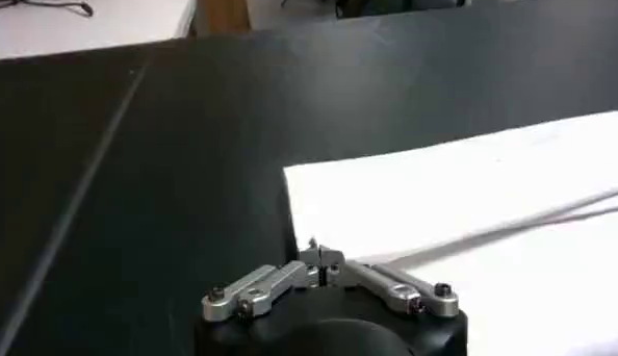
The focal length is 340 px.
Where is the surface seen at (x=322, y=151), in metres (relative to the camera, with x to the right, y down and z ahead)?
(0.013, -0.027, 0.353)

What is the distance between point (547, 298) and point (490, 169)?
0.12 m

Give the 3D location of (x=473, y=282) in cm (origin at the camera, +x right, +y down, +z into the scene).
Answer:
(10.4, 6.6, 21.9)

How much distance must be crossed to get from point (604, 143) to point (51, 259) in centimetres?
48.9

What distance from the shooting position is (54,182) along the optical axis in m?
0.34

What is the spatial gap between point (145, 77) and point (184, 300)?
1.242 feet

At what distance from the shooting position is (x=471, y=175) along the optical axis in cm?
28.8

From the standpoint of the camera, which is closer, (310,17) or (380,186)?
(380,186)

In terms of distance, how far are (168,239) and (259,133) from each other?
154 mm

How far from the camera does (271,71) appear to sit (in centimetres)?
48.5

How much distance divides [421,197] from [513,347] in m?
0.12

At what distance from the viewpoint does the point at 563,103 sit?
1.248 ft

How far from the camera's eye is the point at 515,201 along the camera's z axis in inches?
10.34

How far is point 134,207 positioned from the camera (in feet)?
1.03

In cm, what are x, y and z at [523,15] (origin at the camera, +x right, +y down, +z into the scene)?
(34.9, -26.4, 55.6)

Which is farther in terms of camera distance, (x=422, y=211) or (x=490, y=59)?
(x=490, y=59)

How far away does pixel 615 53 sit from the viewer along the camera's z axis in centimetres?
44.8

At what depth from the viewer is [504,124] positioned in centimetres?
36.2

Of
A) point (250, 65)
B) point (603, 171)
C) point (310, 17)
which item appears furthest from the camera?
point (310, 17)

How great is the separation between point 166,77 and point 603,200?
0.52m

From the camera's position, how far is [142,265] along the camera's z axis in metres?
0.27

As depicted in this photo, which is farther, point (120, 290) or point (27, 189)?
point (27, 189)

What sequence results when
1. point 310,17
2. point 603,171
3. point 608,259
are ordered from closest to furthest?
point 608,259, point 603,171, point 310,17
